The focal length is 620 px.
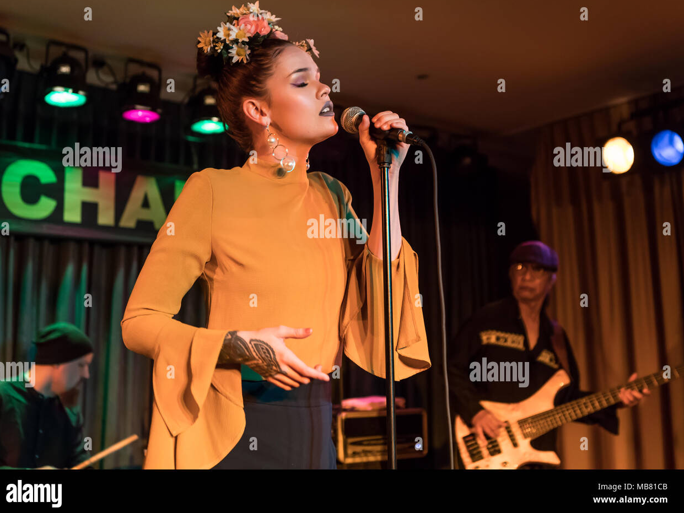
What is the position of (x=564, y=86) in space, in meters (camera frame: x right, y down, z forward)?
(1.24, -0.95, 3.47)

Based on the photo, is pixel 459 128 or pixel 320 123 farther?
pixel 459 128

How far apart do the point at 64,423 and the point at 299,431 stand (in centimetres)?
190

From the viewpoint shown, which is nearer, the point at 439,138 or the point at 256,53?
the point at 256,53

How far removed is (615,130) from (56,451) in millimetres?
3425

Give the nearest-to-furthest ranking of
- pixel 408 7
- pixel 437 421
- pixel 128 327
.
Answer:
pixel 128 327, pixel 408 7, pixel 437 421

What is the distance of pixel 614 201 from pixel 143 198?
273 cm

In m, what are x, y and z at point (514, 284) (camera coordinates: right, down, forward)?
(0.99, 0.16, 3.58)

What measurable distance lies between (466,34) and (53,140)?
2.16 metres

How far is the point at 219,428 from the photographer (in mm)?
1388

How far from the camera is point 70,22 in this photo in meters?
2.92

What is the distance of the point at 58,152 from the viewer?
3211mm

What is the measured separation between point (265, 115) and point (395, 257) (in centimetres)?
48

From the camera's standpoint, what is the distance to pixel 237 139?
1611 millimetres

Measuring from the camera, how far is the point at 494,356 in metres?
3.29

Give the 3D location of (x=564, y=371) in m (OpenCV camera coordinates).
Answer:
(1.17, 0.60, 3.29)

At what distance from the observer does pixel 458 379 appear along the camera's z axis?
3216 mm

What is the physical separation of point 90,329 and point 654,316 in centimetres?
310

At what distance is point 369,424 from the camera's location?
3285mm

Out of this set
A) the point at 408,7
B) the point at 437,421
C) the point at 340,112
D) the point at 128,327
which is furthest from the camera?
the point at 437,421

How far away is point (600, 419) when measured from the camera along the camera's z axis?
3.17 metres

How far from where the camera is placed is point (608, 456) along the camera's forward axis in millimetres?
3576

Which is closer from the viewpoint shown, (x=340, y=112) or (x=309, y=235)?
(x=309, y=235)
